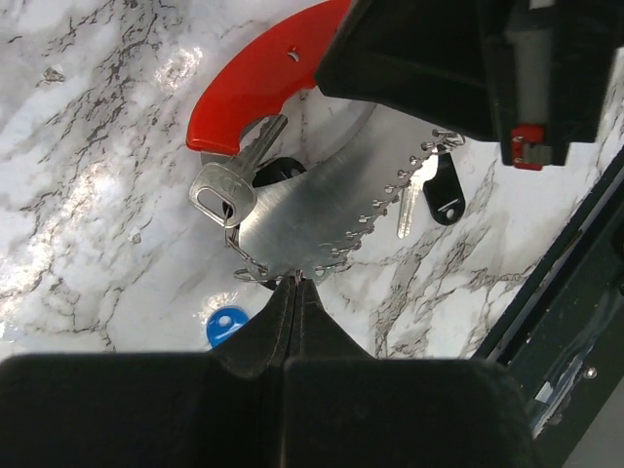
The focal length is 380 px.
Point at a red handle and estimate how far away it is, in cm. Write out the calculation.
Pixel: (276, 67)
Endpoints: (245, 47), (289, 97)
Span in the image = sqrt((289 - 245)**2 + (97 - 47)**2) = 67 px
Real span ~ 2.5 cm
Depth = focal length * real span / span in the image = 380 * 2.5 / 67 = 14.2 cm
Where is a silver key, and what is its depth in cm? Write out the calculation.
Pixel: (226, 179)
Endpoints: (209, 217), (272, 116)
Span in the image = sqrt((272 - 209)**2 + (217 - 116)**2) = 119 px
Real span ~ 4.9 cm
Depth = focal length * real span / span in the image = 380 * 4.9 / 119 = 15.6 cm
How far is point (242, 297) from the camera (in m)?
0.191
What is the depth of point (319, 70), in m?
0.148
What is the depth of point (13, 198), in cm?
14.9
